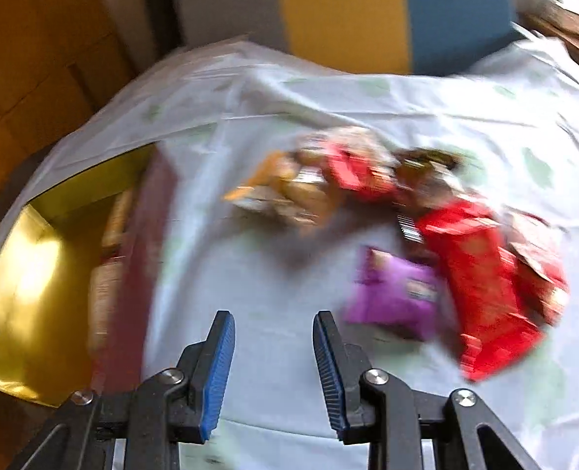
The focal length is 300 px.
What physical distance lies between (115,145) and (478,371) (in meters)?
0.567

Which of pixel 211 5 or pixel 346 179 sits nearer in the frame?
pixel 346 179

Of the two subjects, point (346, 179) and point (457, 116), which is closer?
point (346, 179)

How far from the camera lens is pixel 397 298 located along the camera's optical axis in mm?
163

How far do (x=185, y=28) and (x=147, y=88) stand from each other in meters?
0.406

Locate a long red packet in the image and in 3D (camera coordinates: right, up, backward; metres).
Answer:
[482,279], at (0.121, -0.027, -0.160)

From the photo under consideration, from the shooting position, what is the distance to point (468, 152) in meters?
0.268

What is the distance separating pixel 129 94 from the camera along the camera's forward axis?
2.165 feet

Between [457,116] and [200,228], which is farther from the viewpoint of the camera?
[457,116]

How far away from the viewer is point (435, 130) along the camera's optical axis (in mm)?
297

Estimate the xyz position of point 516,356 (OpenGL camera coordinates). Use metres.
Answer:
(0.150, -0.078, -0.144)

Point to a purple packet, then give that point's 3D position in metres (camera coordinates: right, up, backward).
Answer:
(393,289), at (0.060, -0.031, -0.165)

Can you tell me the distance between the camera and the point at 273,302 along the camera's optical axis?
210 millimetres

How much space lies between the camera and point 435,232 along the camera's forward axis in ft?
0.593

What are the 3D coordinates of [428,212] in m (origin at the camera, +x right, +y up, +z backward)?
(0.100, 0.016, -0.201)

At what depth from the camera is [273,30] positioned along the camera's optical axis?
791mm

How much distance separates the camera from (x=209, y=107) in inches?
16.51

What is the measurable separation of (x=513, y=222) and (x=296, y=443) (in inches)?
9.06

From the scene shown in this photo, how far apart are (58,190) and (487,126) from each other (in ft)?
1.834
